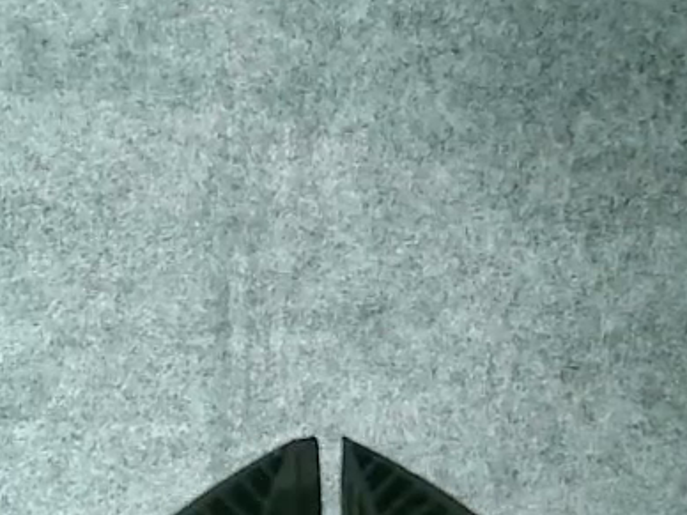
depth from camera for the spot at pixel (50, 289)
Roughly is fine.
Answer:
0.23 m
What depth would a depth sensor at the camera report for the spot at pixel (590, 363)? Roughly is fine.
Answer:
0.23 m
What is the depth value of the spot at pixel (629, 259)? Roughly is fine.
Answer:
0.22 m
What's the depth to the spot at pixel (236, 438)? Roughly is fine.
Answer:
0.24 m
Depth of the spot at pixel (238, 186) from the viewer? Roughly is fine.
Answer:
0.22 m
